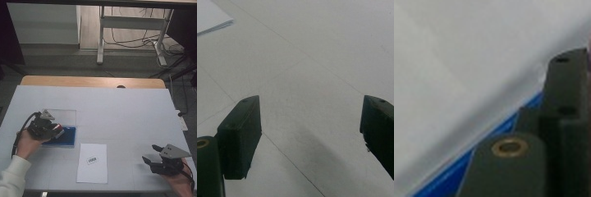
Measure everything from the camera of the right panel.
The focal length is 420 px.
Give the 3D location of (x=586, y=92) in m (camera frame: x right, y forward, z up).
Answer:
(0.020, 0.091, 0.001)

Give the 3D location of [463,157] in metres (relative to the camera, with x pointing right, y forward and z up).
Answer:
(-0.009, 0.143, -0.019)

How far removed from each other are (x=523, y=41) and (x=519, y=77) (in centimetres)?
1.6

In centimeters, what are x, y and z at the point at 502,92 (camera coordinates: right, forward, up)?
(0.4, 16.8, 0.2)

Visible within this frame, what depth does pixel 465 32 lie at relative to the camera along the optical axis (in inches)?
7.17

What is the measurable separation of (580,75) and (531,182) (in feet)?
0.121

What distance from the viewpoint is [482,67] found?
0.571 ft

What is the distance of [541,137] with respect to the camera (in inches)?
3.38

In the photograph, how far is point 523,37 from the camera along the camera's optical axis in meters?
0.175

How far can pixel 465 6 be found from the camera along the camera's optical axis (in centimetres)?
18.7

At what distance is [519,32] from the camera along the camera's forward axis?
17.6cm

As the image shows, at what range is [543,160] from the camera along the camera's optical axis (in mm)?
75

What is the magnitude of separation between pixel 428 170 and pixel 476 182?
94 millimetres

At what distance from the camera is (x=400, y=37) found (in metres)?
0.188

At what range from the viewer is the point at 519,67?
170 mm
